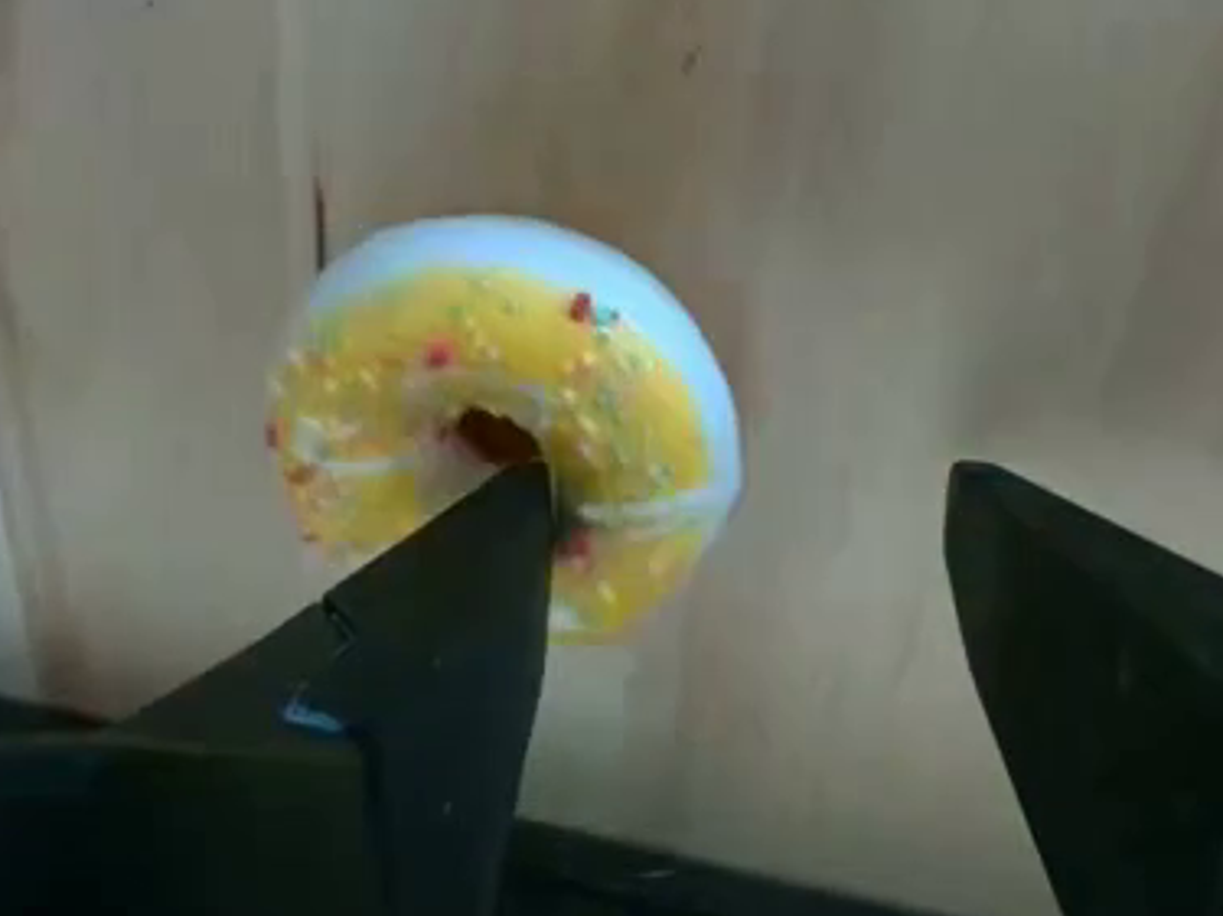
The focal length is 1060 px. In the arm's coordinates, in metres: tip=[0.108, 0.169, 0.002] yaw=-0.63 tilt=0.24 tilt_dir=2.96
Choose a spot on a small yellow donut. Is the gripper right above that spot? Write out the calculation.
Small yellow donut: pixel (503, 422)
Where the gripper would land: (786, 466)
Gap right in the image ≈ -0.026 m
Gap up in the image ≈ 0.013 m
Image right, in the arm's axes = (cos(yaw), sin(yaw)) = (cos(-0.63), sin(-0.63)) = (0.808, -0.589)
Image up, in the arm's axes = (-sin(yaw), cos(yaw)) = (0.589, 0.808)
Move = gap right · image right + gap up · image up = -0.026 · (0.808, -0.589) + 0.013 · (0.589, 0.808) = (-0.013, 0.026) m
Target = tip + move = (0.108, 0.169) + (-0.013, 0.026) = (0.095, 0.195) m
Distance to move = √((-0.013)² + 0.026²) = 0.029 m
Lined up (within 0.02 m)? 0.029 ≥ 0.02, so no
